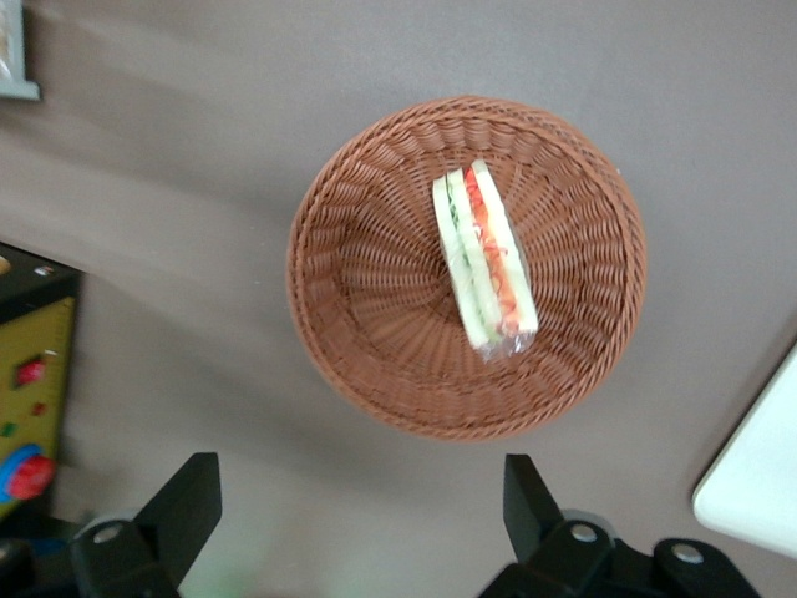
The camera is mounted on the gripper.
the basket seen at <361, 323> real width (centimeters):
28.8
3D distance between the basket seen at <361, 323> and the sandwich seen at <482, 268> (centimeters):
15.6
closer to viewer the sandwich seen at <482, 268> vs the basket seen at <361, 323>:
sandwich
